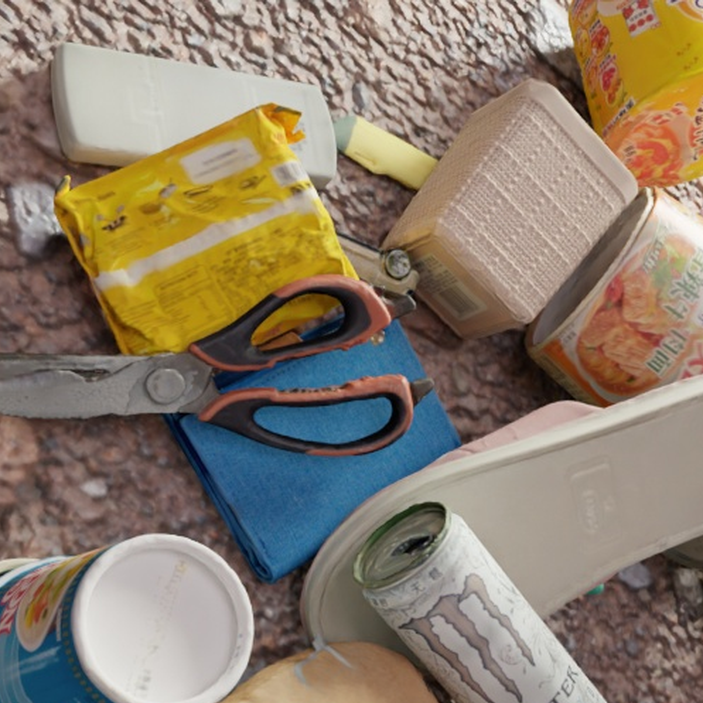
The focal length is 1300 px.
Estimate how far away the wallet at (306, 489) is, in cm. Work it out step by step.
Opposite edges: (208, 499), (426, 375)
Actual span ≈ 12.8 cm
Apparent span = √((426 − 208)² + (499 − 375)²) = 251 px
Depth = focal length × actual span ÷ apparent span = 1300 × 12.8 ÷ 251 = 66.3 cm
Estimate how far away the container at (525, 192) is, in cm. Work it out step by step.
Opposite edges: (584, 120), (428, 306)
Actual span ≈ 13.7 cm
Apparent span = √((584 − 428)² + (306 − 120)²) = 243 px
Depth = focal length × actual span ÷ apparent span = 1300 × 13.7 ÷ 243 = 73.3 cm
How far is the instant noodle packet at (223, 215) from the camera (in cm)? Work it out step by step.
Opposite edges: (90, 283), (318, 192)
Actual span ≈ 11.9 cm
Apparent span = √((318 − 90)² + (283 − 192)²) = 245 px
Depth = focal length × actual span ÷ apparent span = 1300 × 11.9 ÷ 245 = 63.1 cm
